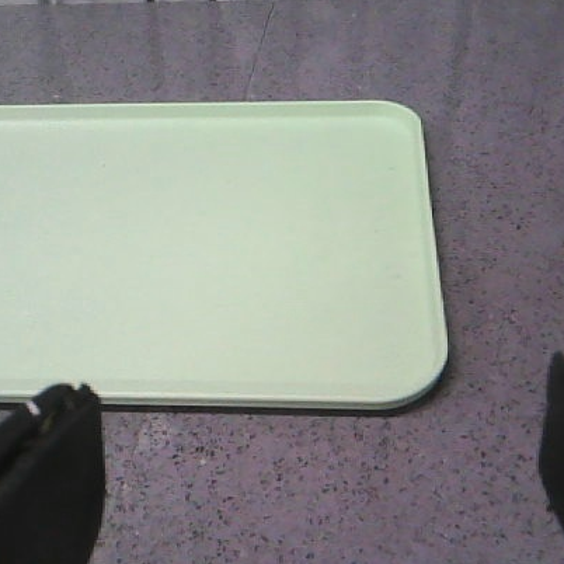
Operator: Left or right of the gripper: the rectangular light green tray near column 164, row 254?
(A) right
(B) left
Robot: (B)
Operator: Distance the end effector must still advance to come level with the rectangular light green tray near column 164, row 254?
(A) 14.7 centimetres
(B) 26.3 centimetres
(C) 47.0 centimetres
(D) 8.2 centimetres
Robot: (B)
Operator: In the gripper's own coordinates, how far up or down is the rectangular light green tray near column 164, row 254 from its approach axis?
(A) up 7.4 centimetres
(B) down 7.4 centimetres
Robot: (B)
